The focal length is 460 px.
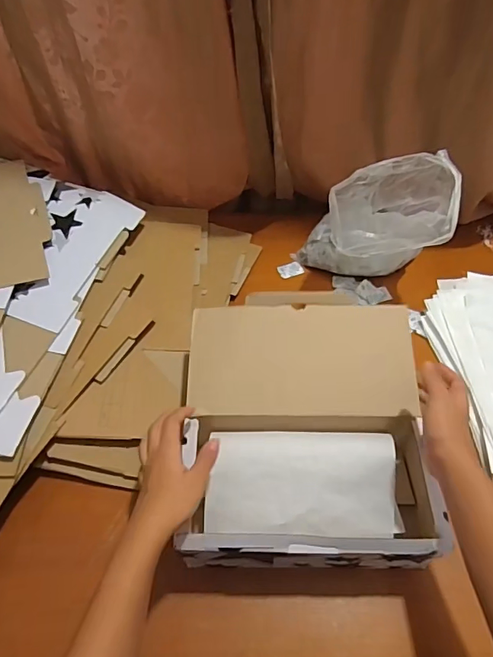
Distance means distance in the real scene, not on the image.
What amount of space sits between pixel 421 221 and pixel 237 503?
0.412m

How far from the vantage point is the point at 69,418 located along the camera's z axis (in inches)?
23.72

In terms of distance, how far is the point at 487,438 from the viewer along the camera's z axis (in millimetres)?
613

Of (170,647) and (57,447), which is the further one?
(57,447)

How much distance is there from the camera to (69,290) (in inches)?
26.71

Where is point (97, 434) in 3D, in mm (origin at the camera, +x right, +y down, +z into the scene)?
(-197, 140, 612)

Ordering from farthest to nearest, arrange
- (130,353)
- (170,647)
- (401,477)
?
(130,353)
(401,477)
(170,647)

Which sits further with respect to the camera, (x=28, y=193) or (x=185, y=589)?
(x=28, y=193)

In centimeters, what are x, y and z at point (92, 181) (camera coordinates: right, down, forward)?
(-29.1, -27.8, 87.1)

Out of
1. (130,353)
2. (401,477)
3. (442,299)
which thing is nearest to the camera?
(401,477)

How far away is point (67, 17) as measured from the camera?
1.956 feet

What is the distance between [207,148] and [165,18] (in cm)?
20.0

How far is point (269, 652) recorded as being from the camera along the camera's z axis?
0.502 meters

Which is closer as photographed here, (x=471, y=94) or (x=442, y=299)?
(x=471, y=94)

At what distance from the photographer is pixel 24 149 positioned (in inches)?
32.09

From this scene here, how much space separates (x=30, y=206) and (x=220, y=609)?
63.5cm

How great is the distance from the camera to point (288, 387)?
23.09 inches

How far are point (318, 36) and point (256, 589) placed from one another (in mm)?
700

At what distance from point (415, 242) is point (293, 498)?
13.55 inches

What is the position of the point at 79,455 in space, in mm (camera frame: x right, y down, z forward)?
(-222, 169, 616)

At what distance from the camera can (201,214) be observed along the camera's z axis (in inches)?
33.91

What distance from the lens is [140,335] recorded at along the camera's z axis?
679 mm

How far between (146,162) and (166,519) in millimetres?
603
